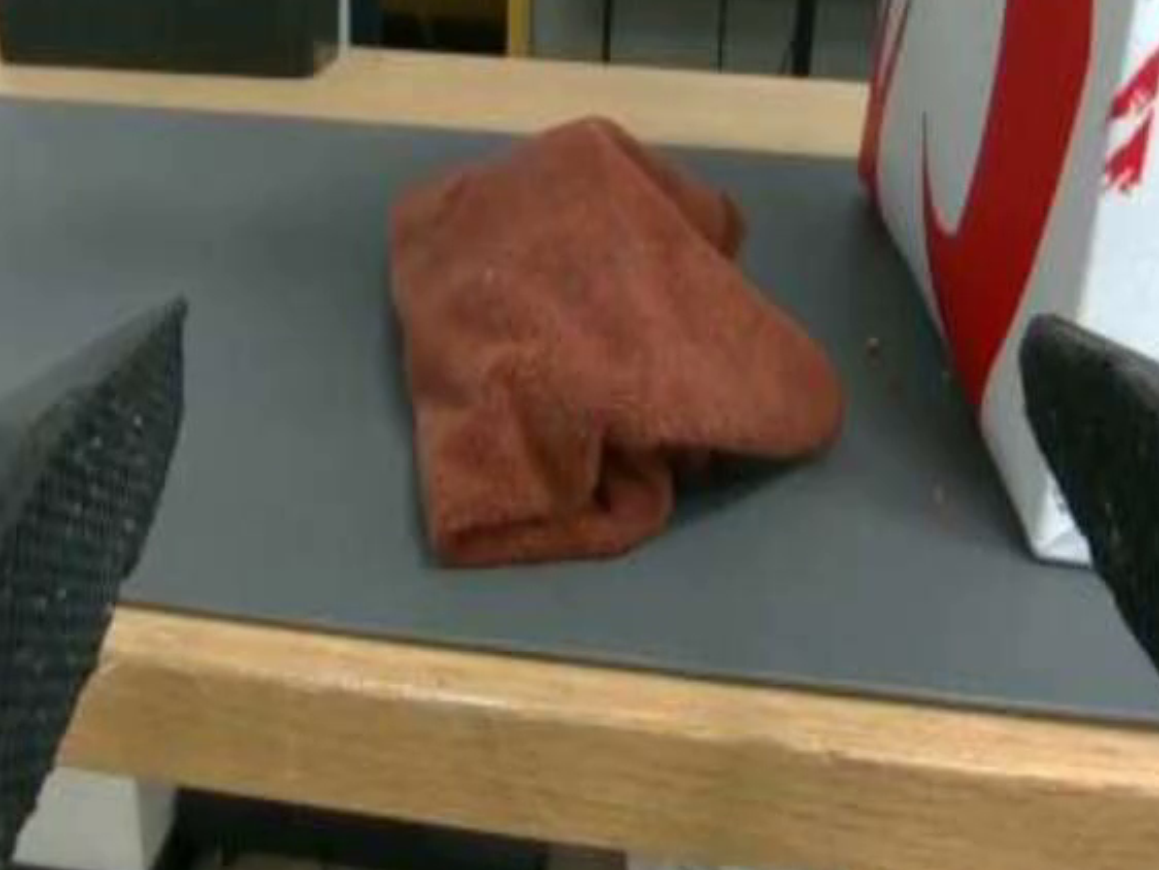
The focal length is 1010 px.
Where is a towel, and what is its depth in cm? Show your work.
Location: (590, 343)
Edge pixels: (415, 412), (743, 277)
Span in pixels = √((743 − 415)² + (412 − 277)²) = 355 px
Actual span ≈ 8.6 cm
Depth = focal length × actual span ÷ span in pixels = 1010 × 8.6 ÷ 355 = 24.5 cm
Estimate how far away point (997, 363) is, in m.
0.263
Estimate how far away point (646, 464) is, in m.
0.229
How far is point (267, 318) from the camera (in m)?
0.339
